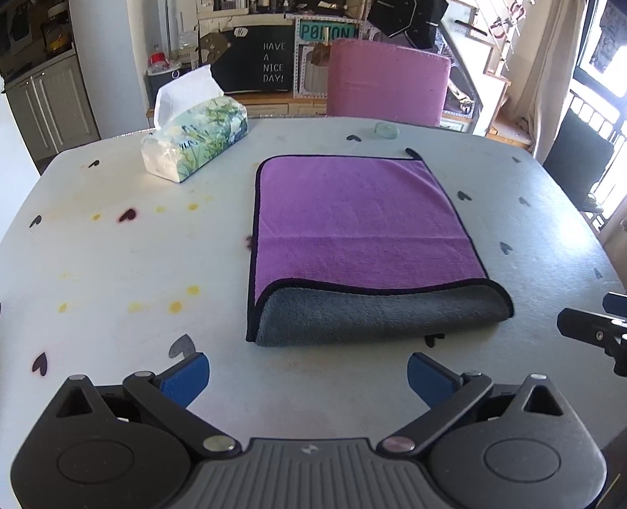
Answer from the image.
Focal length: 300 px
<question>i need the depth for the pink chair @ 387,84
No need to be exact.</question>
<answer>About 157 cm.</answer>
<question>i need the depth for pixel 320,318
No need to be exact.</question>
<answer>About 27 cm.</answer>
<question>i need the depth for pixel 211,147
No need to be exact.</question>
<answer>About 43 cm.</answer>
<question>i need the depth for the folded towel @ 363,232
No need to be exact.</question>
<answer>About 37 cm.</answer>
<question>i need the depth for pixel 304,122
No need to be exact.</question>
<answer>About 57 cm.</answer>
<question>i need the depth for pixel 503,294
No need to be exact.</question>
<answer>About 31 cm.</answer>
